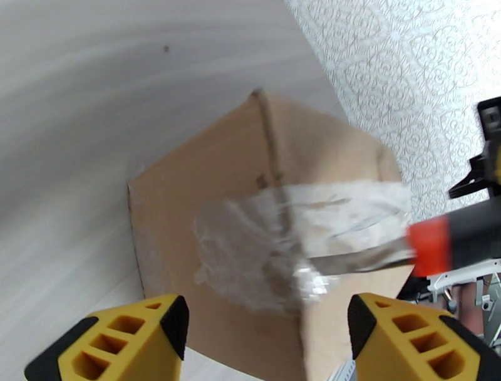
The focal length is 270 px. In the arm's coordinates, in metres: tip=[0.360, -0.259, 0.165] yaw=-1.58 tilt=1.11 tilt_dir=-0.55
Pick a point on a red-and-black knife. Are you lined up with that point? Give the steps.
Red-and-black knife: pixel (451, 241)
Where the gripper would land if lowered vertically: (132, 288)
Gap right in the picture ≈ 0.011 m
Gap up in the picture ≈ 0.017 m
Picture right, in the arm's axes = (cos(yaw), sin(yaw)) = (cos(-1.58), sin(-1.58)) = (-0.009, -1.000)
Picture up, in the arm's axes = (-sin(yaw), cos(yaw)) = (1.000, -0.009)
Move = gap right × picture right + gap up × picture up = 0.011 × (-0.009, -1.000) + 0.017 × (1.000, -0.009) = (0.017, -0.011) m
New position = tip + move = (0.360, -0.259) + (0.017, -0.011) = (0.377, -0.270) m
Distance to move = √(0.017² + (-0.011)²) = 0.02025 m
Lined up (within 0.02 m)? 0.02025 ≥ 0.02, so no
